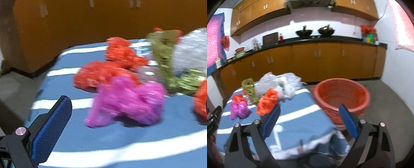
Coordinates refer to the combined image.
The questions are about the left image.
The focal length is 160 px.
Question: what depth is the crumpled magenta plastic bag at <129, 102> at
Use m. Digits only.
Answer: 0.257

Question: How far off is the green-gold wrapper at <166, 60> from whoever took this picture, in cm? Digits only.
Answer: 30.0

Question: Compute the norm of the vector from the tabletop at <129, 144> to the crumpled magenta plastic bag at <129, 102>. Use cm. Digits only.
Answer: 6.9

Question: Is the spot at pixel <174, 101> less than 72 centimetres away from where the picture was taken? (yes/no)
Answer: Yes

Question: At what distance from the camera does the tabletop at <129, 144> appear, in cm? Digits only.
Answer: 24.6

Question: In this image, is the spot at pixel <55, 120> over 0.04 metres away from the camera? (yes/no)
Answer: Yes

